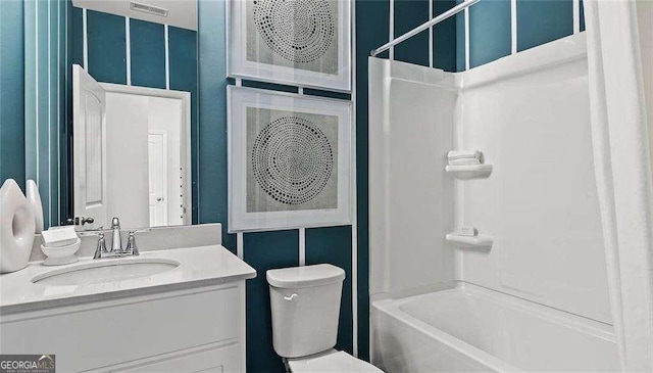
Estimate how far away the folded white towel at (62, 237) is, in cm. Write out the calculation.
Endpoints: (42, 239), (77, 233)
Physical size ≈ 12.1 cm
Size in pixels = √((77 − 42)² + (239 − 233)²) = 36 px
Focal length ≈ 370 px
Depth = focal length × physical size ÷ size in pixels = 370 × 12.1 ÷ 36 = 124.4 cm
